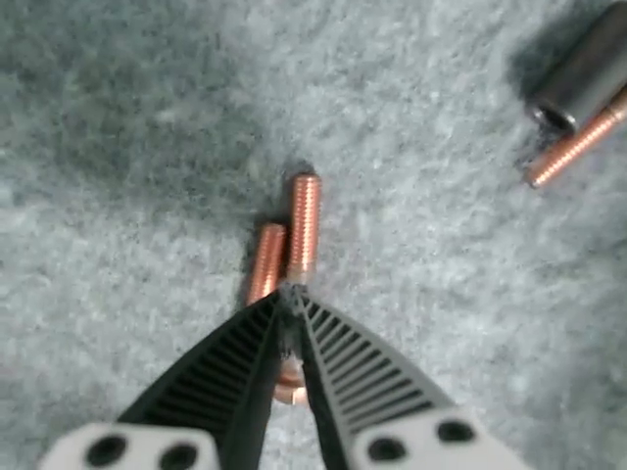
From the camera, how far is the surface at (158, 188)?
13.7 centimeters.

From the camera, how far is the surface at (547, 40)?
13.4 centimeters.

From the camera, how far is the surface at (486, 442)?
7.0 centimeters.

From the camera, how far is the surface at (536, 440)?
17.0 centimeters.

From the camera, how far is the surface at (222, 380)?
9.2 centimeters.

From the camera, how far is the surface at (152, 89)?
13.0 centimeters.

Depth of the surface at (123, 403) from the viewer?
15.6 centimeters.

